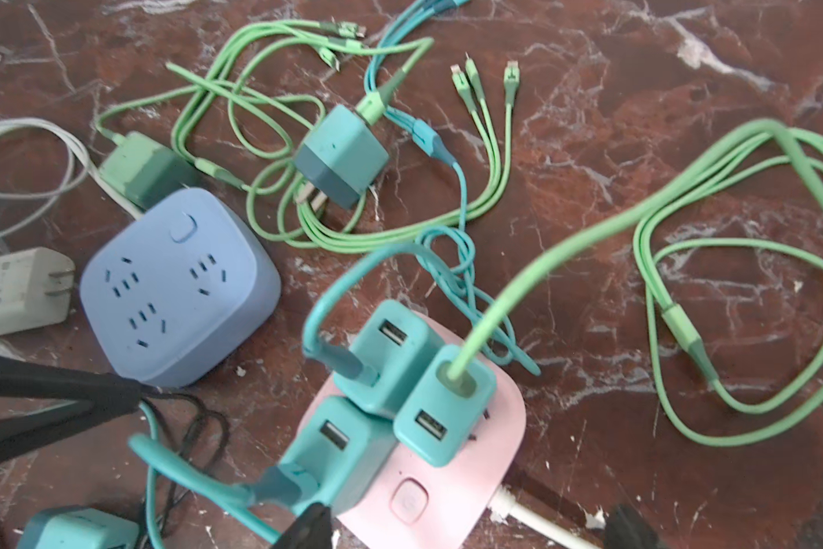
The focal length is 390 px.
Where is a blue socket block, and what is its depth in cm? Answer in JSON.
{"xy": [440, 412], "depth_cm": 14.8}
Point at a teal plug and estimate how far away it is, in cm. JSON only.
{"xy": [340, 450], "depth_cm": 14.7}
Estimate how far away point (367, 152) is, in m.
0.246
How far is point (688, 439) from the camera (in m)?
0.204
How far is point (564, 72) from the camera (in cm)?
28.5
